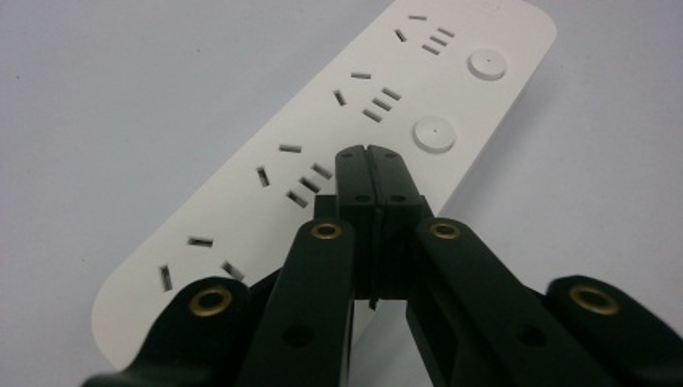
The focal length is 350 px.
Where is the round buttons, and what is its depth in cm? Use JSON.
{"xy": [434, 134], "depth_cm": 12.6}
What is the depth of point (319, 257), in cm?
6.8
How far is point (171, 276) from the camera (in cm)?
10.2
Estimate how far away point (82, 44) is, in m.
0.193
